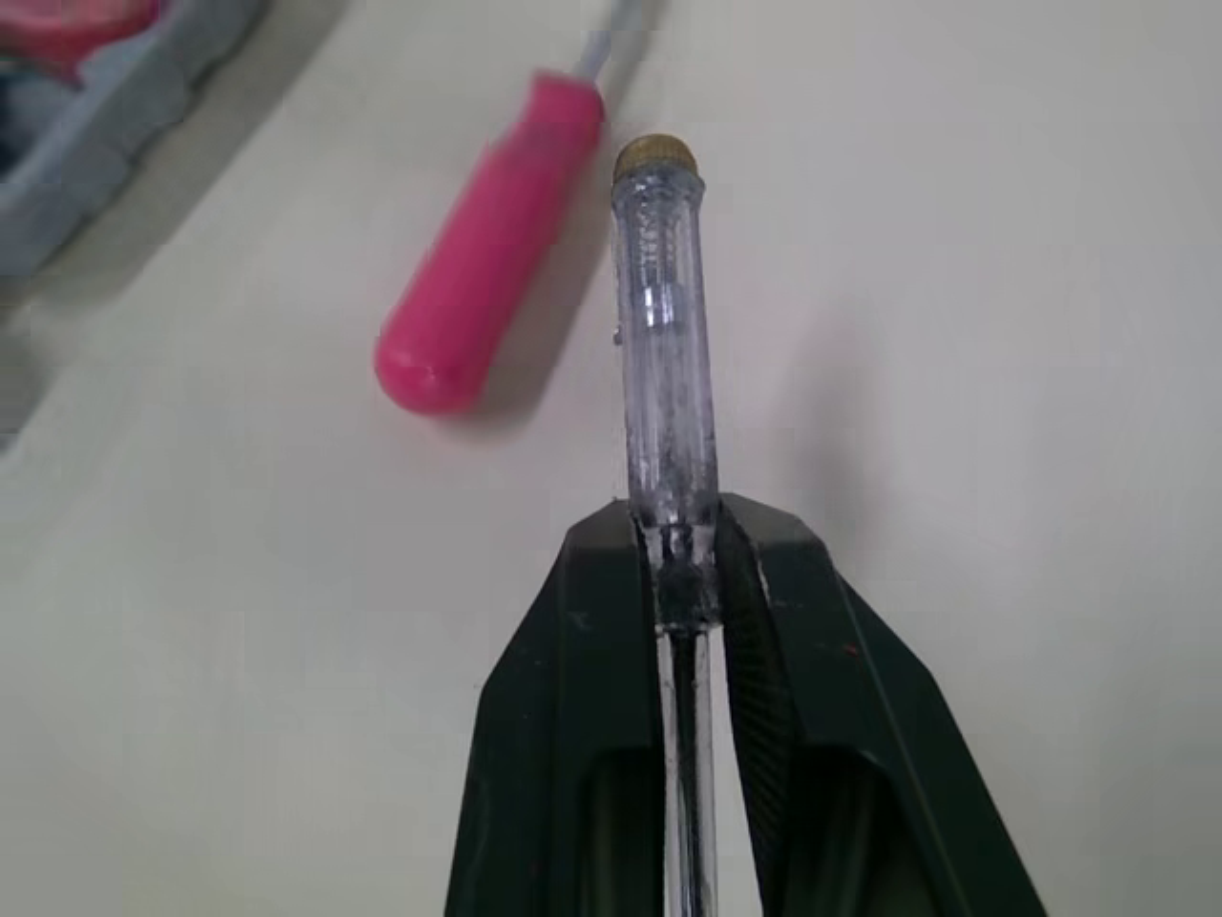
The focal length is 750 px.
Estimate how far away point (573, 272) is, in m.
0.170
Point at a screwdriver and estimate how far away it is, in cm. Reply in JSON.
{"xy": [443, 333], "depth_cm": 14.8}
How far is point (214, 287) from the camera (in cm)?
17.0
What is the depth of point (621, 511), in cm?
9.5
